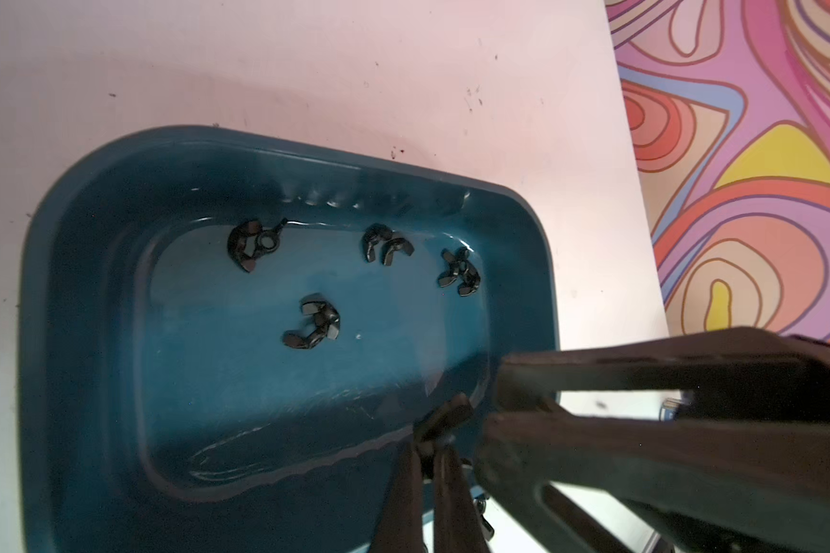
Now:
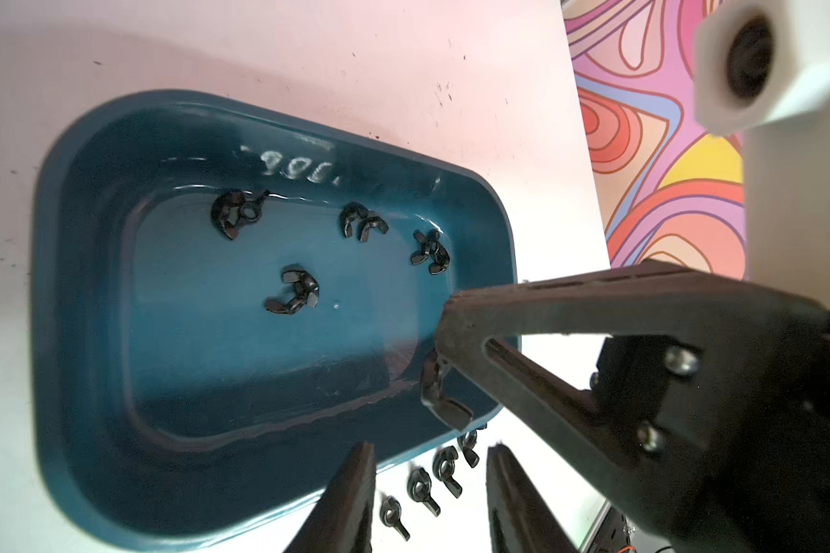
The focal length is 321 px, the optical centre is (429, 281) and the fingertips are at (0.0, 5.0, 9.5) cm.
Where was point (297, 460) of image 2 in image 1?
[320, 508]
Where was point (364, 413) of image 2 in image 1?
[389, 452]
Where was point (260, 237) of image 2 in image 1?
[278, 267]
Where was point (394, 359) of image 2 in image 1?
[418, 390]
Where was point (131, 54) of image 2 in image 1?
[143, 82]
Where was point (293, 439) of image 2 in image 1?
[314, 484]
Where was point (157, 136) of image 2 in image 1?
[168, 174]
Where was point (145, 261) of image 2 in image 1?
[159, 300]
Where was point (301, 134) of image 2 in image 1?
[320, 162]
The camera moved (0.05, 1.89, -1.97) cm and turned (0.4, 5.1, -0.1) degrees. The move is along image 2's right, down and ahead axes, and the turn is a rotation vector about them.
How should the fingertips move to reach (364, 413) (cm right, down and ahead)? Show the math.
In image 1: (389, 452)
Lens distortion: small
With the camera's turn undone = (389, 452) rotated by (-0.4, -5.1, 0.1) degrees = (359, 457)
Shift in y = 457 − 413 = 44 px
Pixels from centre = 457 − 281 = 176 px
Depth = (focal length × move down − pixels from centre × move ahead) ÷ shift = (321 × 1.89 − 176 × (-1.97)) ÷ 44 = (606.69 − (-346.72)) ÷ 44 = 953.41 ÷ 44 = 21.7 cm
Right of the camera ≈ -4.4 cm
Down from the camera ≈ 8.4 cm
From the fingertips = (right, down, depth) − fingertips = (-4.4, 8.4, 21.7) − (0.0, 5.0, 9.5) = (-4.4, 3.4, 12.2) cm
Is that point where the fingertips would close? no
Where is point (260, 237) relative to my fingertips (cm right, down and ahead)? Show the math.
In image 1: (278, 267)
Lens distortion: small
With the camera's turn undone = (278, 267) rotated by (-0.4, -5.1, 0.1) degrees = (242, 268)
Shift in y = 268 − 237 = 31 px
Pixels from centre = 268 − 281 = -13 px
Depth = (focal length × move down − pixels from centre × move ahead) ÷ shift = (321 × 1.89 − (-13) × (-1.97)) ÷ 31 = (606.69 − 25.61) ÷ 31 = 581.08 ÷ 31 = 18.7 cm
Right of the camera ≈ -9.9 cm
Down from the camera ≈ -2.4 cm
From the fingertips = (right, down, depth) − fingertips = (-9.9, -2.4, 18.7) − (0.0, 5.0, 9.5) = (-9.9, -7.4, 9.2) cm
Is that point where the fingertips would close? no
